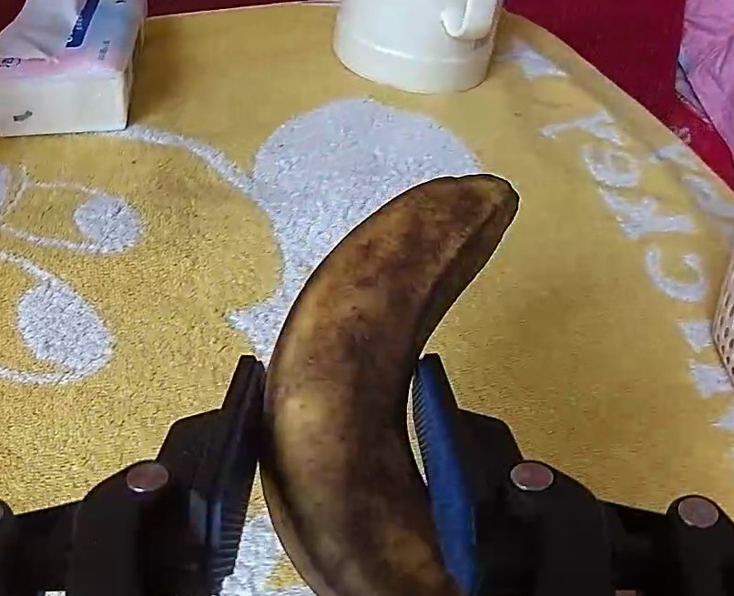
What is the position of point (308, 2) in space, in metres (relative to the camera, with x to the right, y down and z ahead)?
(-0.049, -0.255, 0.435)

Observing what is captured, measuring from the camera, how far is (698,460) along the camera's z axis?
221mm

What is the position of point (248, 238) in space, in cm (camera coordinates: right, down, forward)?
(-5.8, -2.8, 26.9)

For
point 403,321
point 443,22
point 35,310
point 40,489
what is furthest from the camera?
point 443,22

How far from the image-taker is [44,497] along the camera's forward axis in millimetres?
179

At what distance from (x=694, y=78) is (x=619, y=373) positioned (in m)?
1.21

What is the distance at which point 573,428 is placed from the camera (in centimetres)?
22.8

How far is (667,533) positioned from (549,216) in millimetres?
262

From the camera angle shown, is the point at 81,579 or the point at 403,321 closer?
the point at 81,579

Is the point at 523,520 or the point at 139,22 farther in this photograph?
the point at 139,22

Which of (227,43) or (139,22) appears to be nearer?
(139,22)

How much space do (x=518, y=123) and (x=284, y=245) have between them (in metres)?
0.20

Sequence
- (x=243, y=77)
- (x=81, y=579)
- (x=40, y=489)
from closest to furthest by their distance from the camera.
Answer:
(x=81, y=579) < (x=40, y=489) < (x=243, y=77)

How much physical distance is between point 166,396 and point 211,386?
0.02 m

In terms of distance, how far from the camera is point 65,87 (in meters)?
0.28

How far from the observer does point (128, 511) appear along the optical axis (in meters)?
0.07

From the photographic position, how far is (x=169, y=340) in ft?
0.76

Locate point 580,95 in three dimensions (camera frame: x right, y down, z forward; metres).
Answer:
(0.174, -0.157, 0.406)

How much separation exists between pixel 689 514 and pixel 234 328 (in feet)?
0.66

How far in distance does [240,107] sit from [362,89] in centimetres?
8.7

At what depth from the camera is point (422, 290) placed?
0.12 meters

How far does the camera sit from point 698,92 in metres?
1.10

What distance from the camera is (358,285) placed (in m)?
0.11
